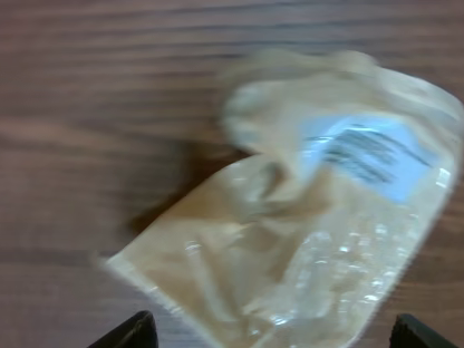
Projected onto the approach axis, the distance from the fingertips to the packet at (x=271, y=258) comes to 2.9 in.
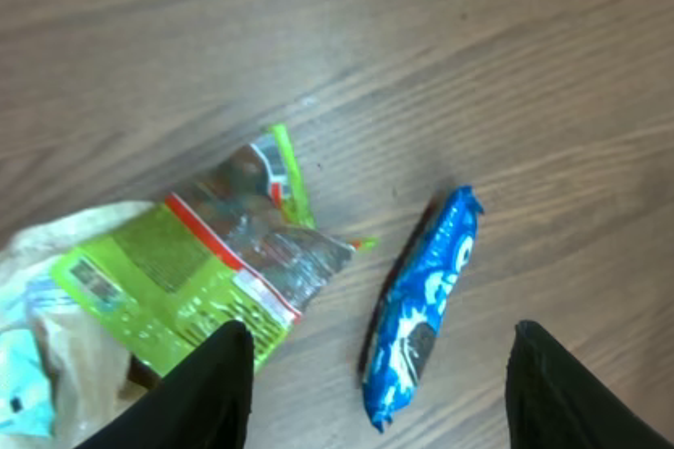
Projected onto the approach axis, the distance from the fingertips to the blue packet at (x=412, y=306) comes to 9.2 in.
